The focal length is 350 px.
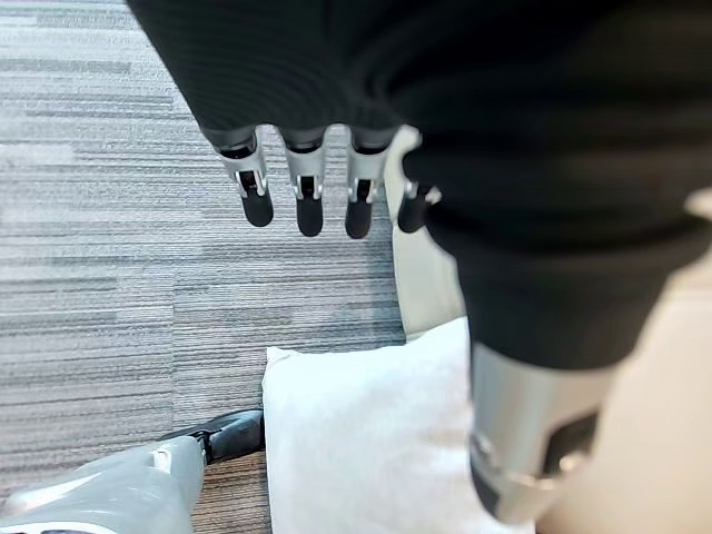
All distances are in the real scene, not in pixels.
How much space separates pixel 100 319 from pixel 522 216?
0.66 meters

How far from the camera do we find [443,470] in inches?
10.51

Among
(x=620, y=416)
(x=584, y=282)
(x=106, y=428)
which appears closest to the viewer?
(x=584, y=282)

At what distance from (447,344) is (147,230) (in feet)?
1.77

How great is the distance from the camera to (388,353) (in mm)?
348

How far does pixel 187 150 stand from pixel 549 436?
0.70m

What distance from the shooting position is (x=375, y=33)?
54 mm

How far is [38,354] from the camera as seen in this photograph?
1.722 feet

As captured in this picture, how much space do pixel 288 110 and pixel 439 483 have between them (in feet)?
0.91

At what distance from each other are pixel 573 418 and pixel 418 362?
233 millimetres

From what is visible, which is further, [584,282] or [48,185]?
[48,185]

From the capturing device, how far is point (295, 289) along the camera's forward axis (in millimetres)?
612

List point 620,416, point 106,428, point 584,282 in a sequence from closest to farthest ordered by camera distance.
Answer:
1. point 584,282
2. point 620,416
3. point 106,428

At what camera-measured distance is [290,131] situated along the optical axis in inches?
4.00

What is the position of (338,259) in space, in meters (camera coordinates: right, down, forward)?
(-0.044, -0.050, 0.632)

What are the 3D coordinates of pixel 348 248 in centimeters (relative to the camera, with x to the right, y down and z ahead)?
(-2.6, -7.0, 63.8)

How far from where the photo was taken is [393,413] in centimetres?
30.9

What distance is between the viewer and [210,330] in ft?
1.89

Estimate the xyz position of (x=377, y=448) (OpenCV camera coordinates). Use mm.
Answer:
(13, 145, 312)

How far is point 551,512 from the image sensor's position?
0.914 feet

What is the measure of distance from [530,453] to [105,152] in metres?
0.75

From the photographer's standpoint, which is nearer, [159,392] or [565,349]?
[565,349]
